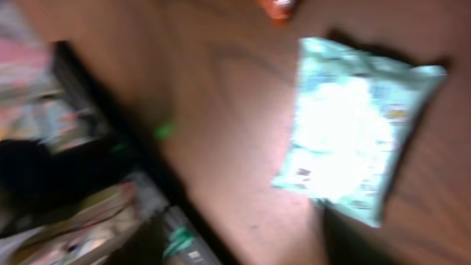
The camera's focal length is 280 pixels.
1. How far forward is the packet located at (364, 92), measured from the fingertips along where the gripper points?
9.8 centimeters forward.
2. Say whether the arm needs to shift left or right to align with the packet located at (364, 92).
Going by the photo, right.
